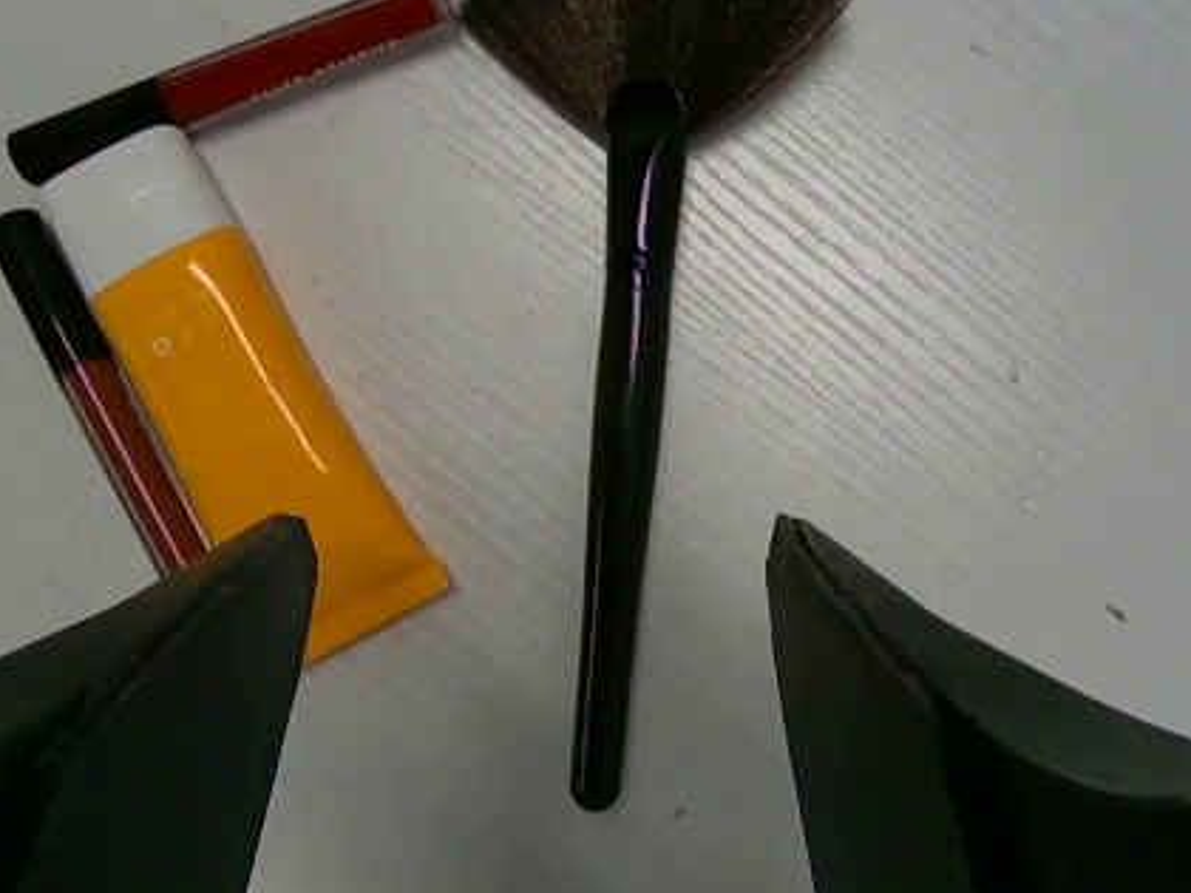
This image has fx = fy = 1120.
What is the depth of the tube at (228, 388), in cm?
23.8
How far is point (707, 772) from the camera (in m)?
0.233
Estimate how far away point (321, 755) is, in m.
0.244
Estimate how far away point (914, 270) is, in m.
0.231
